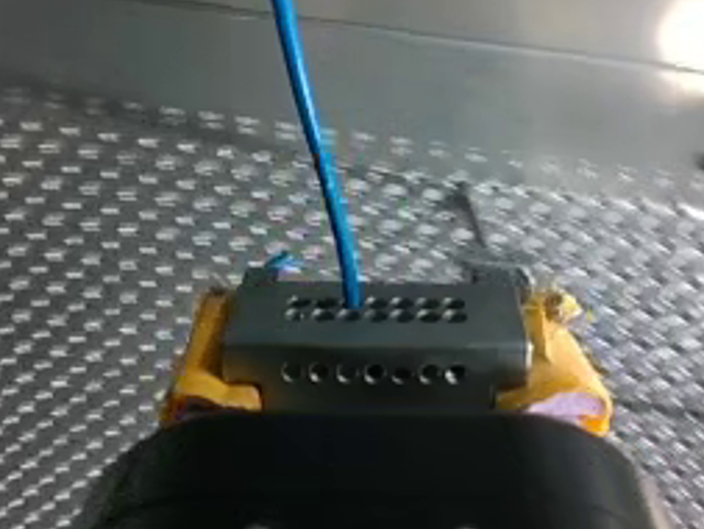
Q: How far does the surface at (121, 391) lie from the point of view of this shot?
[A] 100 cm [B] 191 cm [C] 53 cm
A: [C]
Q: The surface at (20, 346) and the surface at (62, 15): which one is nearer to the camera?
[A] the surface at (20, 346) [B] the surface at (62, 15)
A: [B]
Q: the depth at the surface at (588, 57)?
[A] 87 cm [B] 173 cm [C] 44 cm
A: [C]
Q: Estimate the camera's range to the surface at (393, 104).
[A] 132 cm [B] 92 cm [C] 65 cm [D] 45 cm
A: [D]
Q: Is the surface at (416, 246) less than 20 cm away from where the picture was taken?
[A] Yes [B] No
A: [B]
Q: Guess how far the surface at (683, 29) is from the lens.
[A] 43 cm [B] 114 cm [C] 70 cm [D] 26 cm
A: [A]
